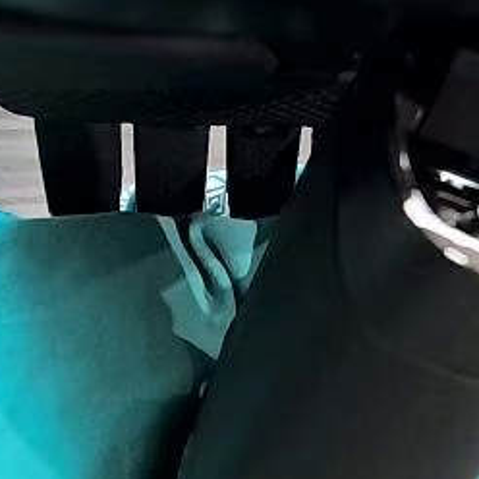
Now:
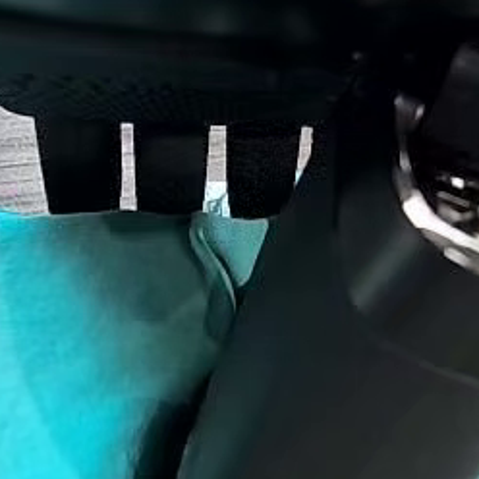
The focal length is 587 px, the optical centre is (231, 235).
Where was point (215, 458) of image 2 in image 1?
on the gripper
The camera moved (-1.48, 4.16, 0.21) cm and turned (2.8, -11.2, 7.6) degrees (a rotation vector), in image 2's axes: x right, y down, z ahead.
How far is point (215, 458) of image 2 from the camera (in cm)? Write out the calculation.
Match in image 1: it moves with the camera, so can't triangulate
Depth by eye: about 8.7 cm
